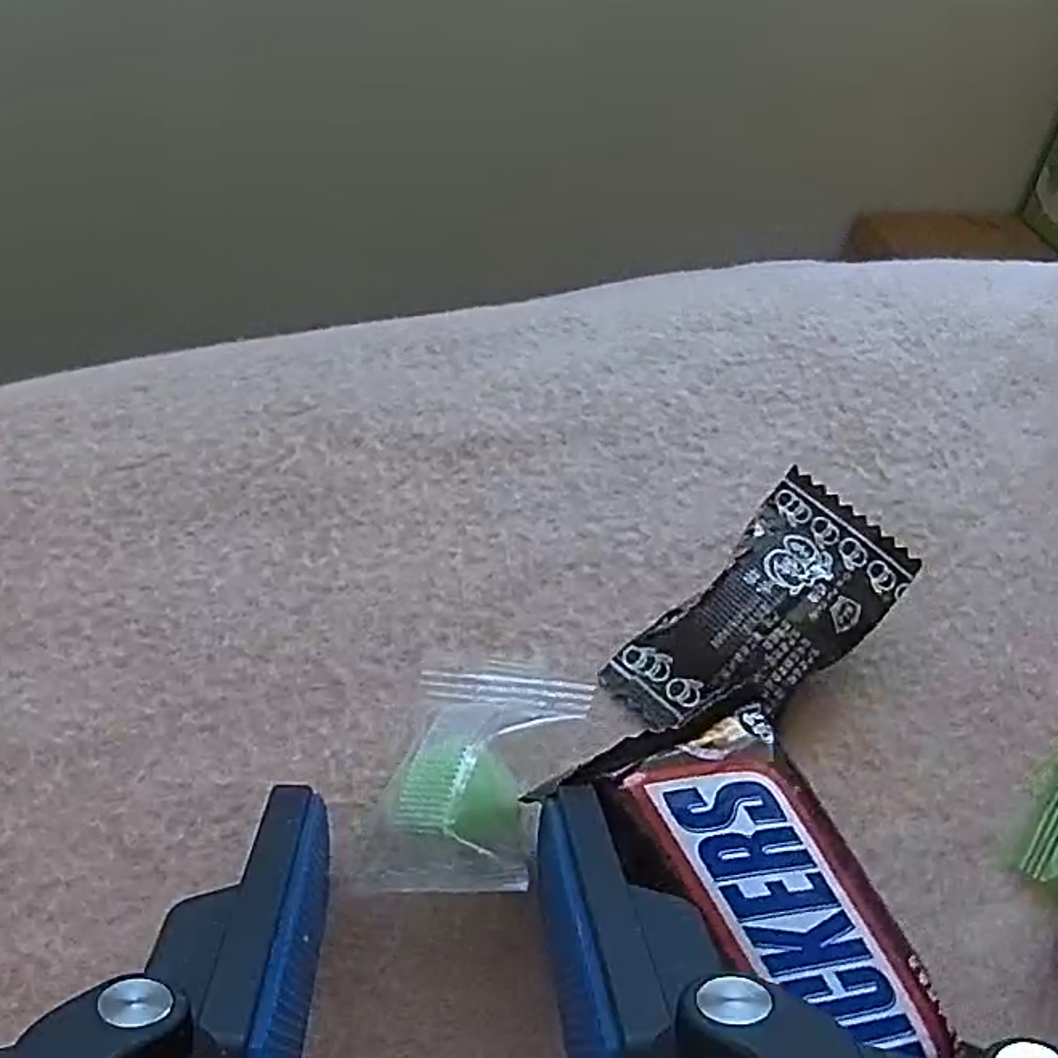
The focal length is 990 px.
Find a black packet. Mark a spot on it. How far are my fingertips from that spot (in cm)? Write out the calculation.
Where the fingertips would meet: at (432, 819), depth: about 13.1 cm
Black packet: at (814, 577), depth: about 14.4 cm
Ahead = object depth - fingertip depth = 14.4 - 13.1 = 1.3 cm
Right of the fingertips: about 5.9 cm
Down from the fingertips: about -3.2 cm
Total distance = sqrt(ahead^2 + right^2 + down^2) = sqrt(1.3^2 + 5.9^2 + (-3.2)^2) = 6.8 cm
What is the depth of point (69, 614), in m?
0.147
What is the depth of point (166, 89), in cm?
48.2
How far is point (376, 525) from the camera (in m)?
0.162
